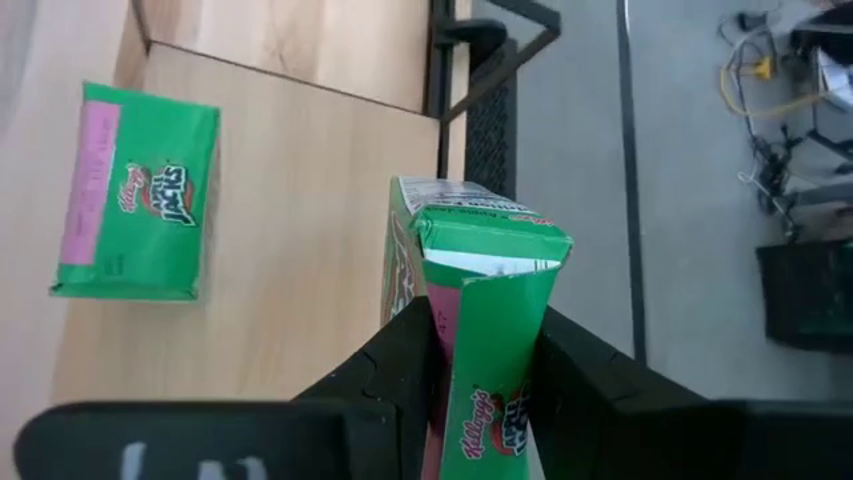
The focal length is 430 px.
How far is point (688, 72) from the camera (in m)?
2.003
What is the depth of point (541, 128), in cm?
154.2
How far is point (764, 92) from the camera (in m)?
2.281
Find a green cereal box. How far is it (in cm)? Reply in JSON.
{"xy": [135, 218], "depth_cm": 13.5}
